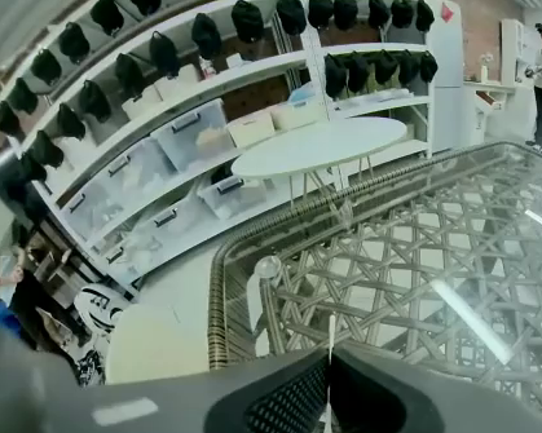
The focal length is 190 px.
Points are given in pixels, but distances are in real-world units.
The straight-line distance between point (399, 104) and point (382, 180) is 5 feet.
Depth-wise, of point (172, 151) and point (260, 87), the nearer is point (172, 151).
In this image, the depth of point (444, 123) is roughly 4 feet.
As the crow flies, point (444, 123) to point (419, 317) is 7 feet.
Point (399, 104) is at a depth of 4 feet.
Measured in 3D, the distance from point (371, 159) to point (260, 87) is 4 feet.
Measured from the camera, point (371, 159) is 5 feet away.
Of point (382, 180) and point (419, 317), the one with the larger depth is point (382, 180).
